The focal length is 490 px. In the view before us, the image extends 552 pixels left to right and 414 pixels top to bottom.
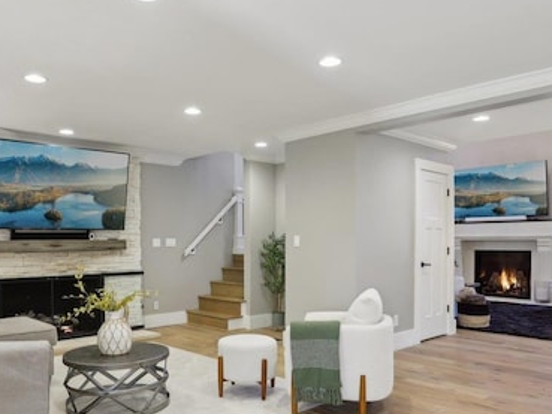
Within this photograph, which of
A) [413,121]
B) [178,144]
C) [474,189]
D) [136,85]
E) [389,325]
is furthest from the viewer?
[474,189]

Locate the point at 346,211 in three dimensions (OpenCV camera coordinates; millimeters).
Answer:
(714, 55, 5119)

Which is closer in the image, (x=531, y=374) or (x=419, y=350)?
(x=531, y=374)

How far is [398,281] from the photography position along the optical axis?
5.46m

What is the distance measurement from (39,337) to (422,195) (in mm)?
4305

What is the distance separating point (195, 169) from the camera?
24.9 feet

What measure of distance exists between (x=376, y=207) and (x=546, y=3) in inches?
108

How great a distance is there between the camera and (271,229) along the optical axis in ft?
23.9

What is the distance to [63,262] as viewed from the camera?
6.05m

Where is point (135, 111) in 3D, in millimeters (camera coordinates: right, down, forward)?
(-1369, -921, 4812)

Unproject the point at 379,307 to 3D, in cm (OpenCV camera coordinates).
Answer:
(71, 70, 344)

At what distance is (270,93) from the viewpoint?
14.0 ft

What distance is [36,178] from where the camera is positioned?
18.3 feet

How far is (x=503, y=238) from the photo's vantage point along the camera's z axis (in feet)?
33.1

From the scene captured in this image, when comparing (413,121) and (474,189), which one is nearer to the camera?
(413,121)

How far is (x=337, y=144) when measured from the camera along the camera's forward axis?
5272 mm

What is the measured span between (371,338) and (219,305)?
13.4ft

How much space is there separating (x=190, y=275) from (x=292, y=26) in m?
5.12

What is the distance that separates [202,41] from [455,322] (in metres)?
5.14

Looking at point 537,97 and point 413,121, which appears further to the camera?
point 413,121

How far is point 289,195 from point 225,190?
8.09 feet

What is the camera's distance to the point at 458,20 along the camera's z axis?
116 inches

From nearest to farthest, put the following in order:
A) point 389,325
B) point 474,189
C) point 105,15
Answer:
point 105,15 < point 389,325 < point 474,189
